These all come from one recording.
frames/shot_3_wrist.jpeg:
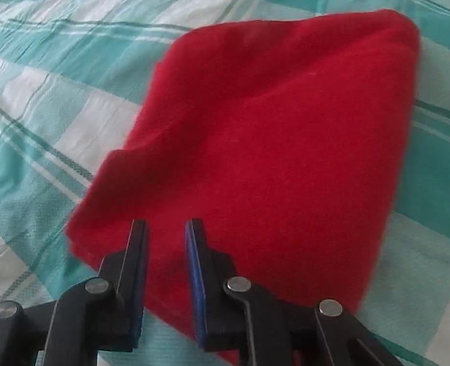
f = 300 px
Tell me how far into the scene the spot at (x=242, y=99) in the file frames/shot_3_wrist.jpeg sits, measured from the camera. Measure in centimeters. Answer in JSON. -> {"value_cm": 19.0}
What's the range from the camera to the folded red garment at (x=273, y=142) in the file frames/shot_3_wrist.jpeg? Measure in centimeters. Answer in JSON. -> {"value_cm": 16.8}
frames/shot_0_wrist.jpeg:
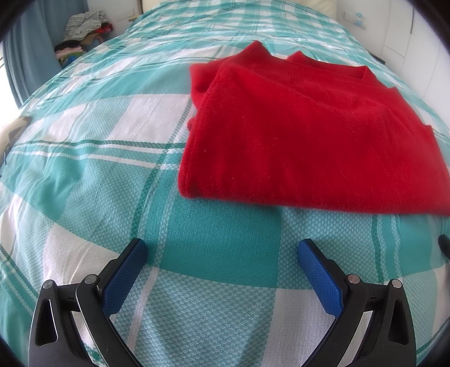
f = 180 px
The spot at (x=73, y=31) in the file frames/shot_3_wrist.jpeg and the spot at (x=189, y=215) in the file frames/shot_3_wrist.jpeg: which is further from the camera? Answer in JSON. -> {"value": "spot at (x=73, y=31) in the file frames/shot_3_wrist.jpeg"}
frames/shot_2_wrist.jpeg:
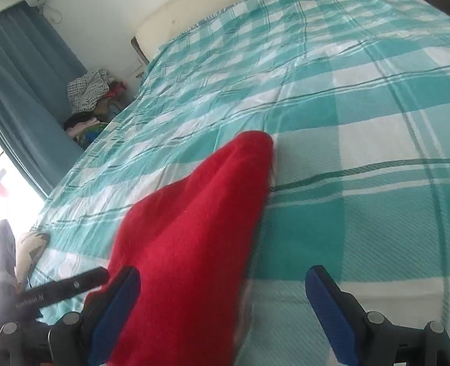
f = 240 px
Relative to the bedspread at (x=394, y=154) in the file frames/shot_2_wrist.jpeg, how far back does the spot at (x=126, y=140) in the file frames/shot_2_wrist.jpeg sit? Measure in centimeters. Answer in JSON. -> {"value_cm": 58.1}
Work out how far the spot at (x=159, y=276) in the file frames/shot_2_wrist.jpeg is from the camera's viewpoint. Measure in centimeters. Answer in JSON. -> {"value_cm": 17.2}
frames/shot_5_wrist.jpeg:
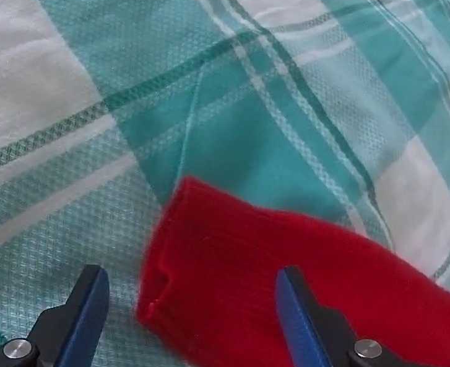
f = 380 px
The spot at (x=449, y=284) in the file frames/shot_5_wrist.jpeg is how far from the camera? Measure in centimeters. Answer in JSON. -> {"value_cm": 20.7}
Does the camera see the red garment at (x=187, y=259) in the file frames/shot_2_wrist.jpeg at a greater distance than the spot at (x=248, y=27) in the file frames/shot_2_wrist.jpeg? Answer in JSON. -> {"value": false}
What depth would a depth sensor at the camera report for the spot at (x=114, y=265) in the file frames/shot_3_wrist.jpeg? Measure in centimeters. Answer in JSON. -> {"value_cm": 8.5}
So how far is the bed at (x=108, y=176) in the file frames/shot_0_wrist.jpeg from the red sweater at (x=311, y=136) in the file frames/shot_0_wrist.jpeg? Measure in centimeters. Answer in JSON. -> {"value_cm": 15.3}
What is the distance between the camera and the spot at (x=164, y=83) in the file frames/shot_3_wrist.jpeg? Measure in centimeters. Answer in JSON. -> {"value_cm": 20.2}
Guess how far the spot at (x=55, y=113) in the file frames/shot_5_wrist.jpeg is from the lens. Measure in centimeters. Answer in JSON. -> {"value_cm": 11.9}
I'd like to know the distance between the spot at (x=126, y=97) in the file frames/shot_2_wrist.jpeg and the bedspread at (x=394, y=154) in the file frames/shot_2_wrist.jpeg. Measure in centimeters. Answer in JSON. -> {"value_cm": 237.2}
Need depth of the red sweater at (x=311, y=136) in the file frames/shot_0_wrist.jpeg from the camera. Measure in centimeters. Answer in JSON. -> {"value_cm": 10.6}
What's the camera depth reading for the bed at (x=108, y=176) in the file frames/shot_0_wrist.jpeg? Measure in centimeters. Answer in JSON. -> {"value_cm": 12.1}
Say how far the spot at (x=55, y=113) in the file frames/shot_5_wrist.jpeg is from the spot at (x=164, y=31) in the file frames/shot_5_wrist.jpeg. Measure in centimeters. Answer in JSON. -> {"value_cm": 6.3}
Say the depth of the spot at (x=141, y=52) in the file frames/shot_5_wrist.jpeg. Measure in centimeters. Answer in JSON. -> {"value_cm": 14.6}
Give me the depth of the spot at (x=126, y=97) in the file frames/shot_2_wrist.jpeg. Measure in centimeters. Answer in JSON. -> {"value_cm": 210.1}
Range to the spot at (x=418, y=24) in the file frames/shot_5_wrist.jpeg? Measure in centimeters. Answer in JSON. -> {"value_cm": 29.3}
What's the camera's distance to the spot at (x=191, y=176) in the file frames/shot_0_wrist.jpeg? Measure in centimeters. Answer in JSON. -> {"value_cm": 9.9}
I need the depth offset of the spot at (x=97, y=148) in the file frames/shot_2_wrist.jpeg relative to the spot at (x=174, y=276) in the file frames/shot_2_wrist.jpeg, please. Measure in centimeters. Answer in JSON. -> {"value_cm": 85.6}
